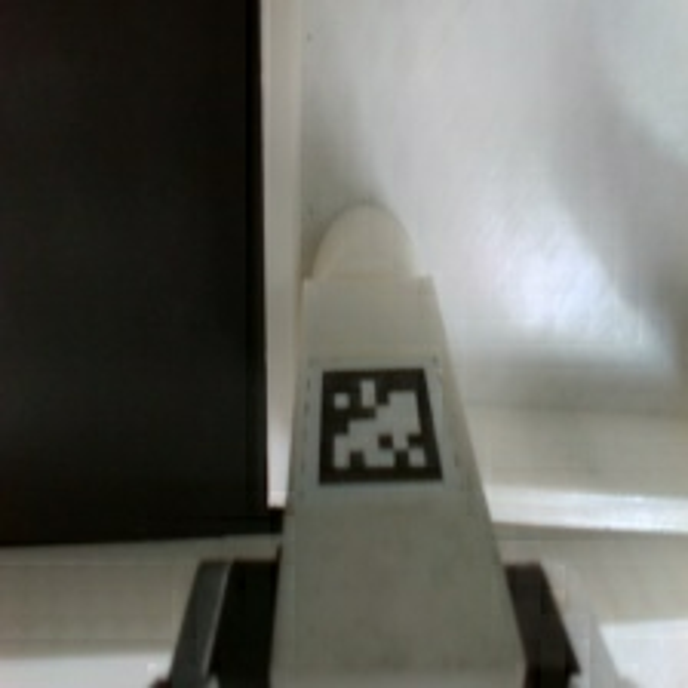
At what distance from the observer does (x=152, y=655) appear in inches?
5.77

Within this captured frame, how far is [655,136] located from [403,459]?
0.105m

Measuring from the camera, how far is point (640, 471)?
0.145m

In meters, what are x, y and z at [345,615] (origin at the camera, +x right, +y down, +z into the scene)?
(0.000, 0.021, 0.064)

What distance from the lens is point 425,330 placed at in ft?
0.319

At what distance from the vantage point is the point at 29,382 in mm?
157

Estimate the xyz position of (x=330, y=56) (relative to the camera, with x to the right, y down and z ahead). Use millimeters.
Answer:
(-5, -42, 130)

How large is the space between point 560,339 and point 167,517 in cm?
13.5

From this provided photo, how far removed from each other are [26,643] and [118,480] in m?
0.037

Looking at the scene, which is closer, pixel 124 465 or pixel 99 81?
pixel 99 81

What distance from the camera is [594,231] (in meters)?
0.143

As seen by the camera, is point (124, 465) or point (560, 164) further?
point (124, 465)

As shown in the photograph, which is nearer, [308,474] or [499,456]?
[308,474]

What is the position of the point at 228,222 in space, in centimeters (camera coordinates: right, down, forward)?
(-3.6, -1.9, 14.3)

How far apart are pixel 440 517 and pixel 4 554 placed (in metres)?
0.159

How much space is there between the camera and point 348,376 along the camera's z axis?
0.294ft

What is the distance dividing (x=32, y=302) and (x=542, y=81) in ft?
0.506

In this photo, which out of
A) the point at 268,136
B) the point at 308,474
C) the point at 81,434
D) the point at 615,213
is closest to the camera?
the point at 308,474

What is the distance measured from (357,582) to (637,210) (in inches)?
4.64

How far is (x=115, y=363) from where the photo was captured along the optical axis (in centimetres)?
15.5

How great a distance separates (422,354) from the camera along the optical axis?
0.305ft

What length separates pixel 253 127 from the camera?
0.137 m

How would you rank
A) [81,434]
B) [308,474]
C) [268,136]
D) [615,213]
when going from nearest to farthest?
1. [308,474]
2. [268,136]
3. [615,213]
4. [81,434]
